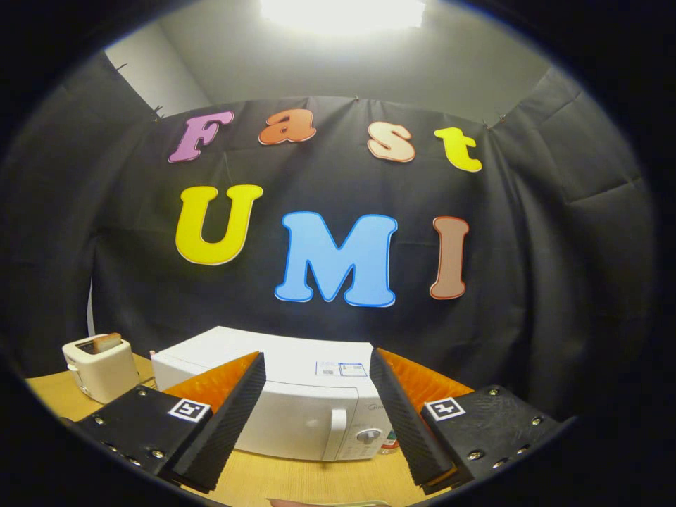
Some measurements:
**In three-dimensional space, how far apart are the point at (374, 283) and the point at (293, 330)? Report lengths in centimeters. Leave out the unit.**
27.8

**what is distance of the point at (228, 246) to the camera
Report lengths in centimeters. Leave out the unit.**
64.9

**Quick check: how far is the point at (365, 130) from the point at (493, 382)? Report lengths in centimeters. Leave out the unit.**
121.2

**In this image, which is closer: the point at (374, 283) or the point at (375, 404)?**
point at (375, 404)

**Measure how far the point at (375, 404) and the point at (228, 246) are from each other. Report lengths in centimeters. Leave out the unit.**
61.8

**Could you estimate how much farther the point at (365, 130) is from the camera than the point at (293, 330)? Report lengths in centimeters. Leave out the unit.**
16.0

